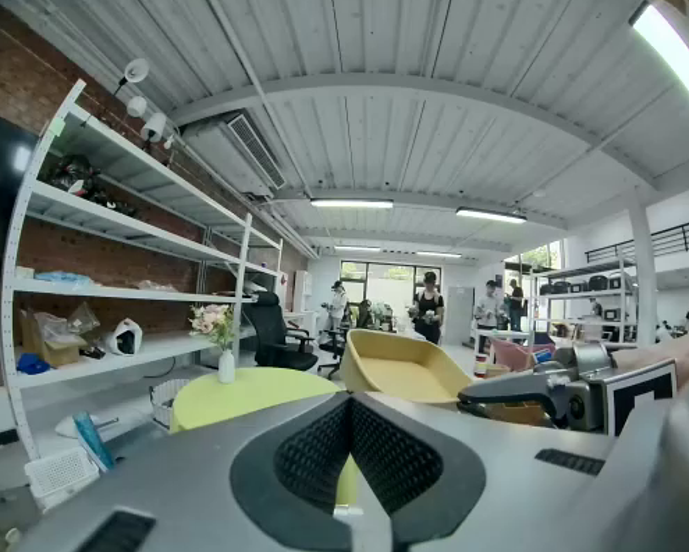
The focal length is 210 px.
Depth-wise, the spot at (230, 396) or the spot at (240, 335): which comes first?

The spot at (230, 396)

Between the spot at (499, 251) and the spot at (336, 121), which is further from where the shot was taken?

The spot at (499, 251)

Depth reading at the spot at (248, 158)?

Approximately 232 cm

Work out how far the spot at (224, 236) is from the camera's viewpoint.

Approximately 288 cm

